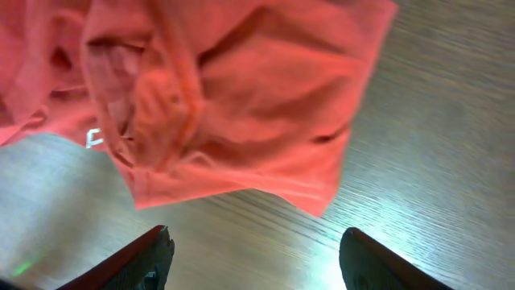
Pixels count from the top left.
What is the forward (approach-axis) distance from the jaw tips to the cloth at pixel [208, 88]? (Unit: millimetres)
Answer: 145
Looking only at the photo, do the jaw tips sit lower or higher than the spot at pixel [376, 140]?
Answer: lower
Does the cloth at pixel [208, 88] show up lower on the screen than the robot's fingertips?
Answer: no
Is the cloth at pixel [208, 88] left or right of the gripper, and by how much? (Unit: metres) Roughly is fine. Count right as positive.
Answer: -0.04
